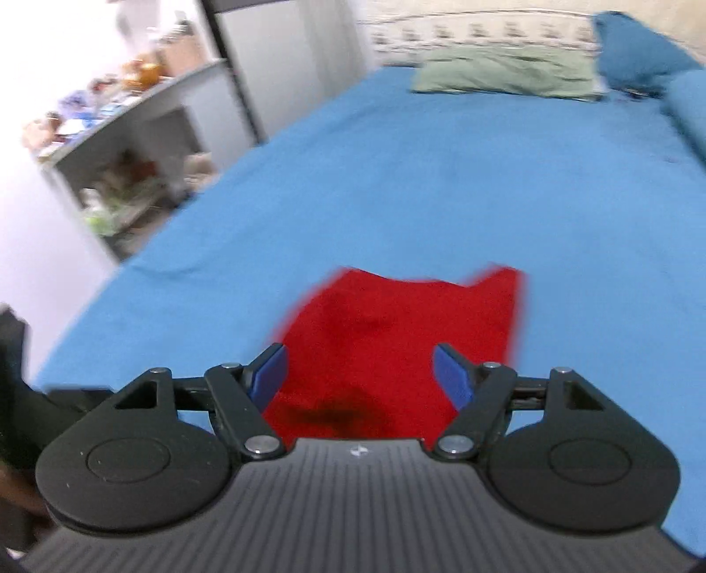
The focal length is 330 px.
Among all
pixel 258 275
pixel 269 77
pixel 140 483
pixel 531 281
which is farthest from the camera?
pixel 269 77

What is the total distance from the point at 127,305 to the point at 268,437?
19.32 inches

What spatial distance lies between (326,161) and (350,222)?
0.819 ft

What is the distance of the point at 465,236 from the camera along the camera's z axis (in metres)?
0.39

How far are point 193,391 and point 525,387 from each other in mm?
94

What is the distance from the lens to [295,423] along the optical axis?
0.830 ft

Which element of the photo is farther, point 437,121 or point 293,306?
point 437,121

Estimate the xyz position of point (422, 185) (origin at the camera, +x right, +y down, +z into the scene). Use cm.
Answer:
(9.7, -15.4, 49.9)

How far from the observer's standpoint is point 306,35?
44.91 inches

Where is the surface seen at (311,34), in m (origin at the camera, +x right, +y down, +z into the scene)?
(-0.224, -1.121, 1.162)

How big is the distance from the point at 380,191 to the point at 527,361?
0.35 metres

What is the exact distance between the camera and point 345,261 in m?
0.40

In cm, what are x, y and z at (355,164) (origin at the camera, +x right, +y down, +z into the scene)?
(-1.0, -22.6, 60.1)

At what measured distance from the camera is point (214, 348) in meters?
0.33

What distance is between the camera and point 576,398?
7.4 centimetres

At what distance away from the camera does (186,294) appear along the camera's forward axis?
0.41 meters

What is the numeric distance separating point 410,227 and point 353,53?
4.899 ft

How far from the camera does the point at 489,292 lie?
31.6 centimetres

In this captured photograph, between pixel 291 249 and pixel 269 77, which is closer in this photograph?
pixel 291 249

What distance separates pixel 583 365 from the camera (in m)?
0.23

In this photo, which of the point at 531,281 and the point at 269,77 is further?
the point at 269,77

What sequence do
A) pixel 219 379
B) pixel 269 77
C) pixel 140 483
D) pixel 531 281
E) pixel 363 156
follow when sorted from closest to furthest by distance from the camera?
1. pixel 140 483
2. pixel 219 379
3. pixel 531 281
4. pixel 363 156
5. pixel 269 77

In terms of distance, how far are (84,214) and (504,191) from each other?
1.38 m
